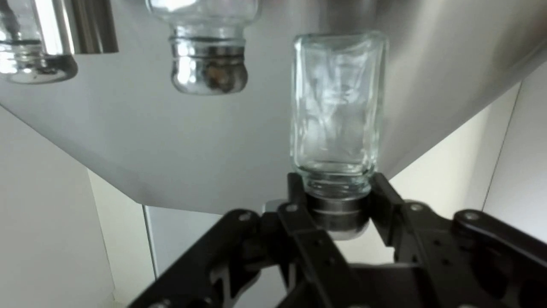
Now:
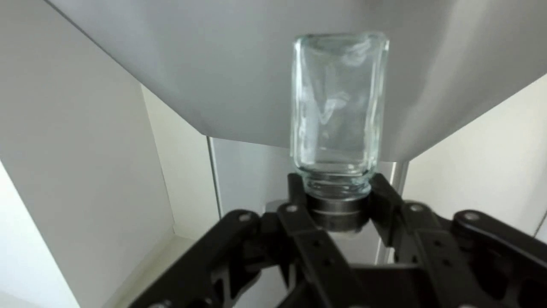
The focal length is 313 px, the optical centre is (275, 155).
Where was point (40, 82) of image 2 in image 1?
out of view
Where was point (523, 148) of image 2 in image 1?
[437, 200]
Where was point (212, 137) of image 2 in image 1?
[148, 206]
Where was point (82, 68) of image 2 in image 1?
[15, 135]
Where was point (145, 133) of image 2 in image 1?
[84, 196]
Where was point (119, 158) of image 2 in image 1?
[52, 224]
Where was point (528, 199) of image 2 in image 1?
hidden
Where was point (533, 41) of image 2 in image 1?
[401, 131]
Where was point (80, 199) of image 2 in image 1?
[2, 274]
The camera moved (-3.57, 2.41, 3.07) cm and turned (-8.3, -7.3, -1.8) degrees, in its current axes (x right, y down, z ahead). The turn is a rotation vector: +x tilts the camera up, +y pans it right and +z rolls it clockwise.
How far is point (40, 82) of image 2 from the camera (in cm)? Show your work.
Same point in image 1: out of view, so can't triangulate
Estimated depth ≈ 50.4 cm
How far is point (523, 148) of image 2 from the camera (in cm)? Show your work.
Same point in image 1: (437, 200)
Lens distortion: small
Without the rotation = (437, 200) rotated by (8.3, 7.3, 1.8) degrees = (488, 162)
Parallax in x = 488 - 523 = -35 px
Pixels from centre = 488 - 275 = 213 px
Depth = (focal length × move right - pixels from centre × move ahead) / parallax = (313 × (-3.57) - 213 × 3.07) / (-35) = (-1117.41 - 653.91) / (-35) = -1771.32 / (-35) = 50.6 cm
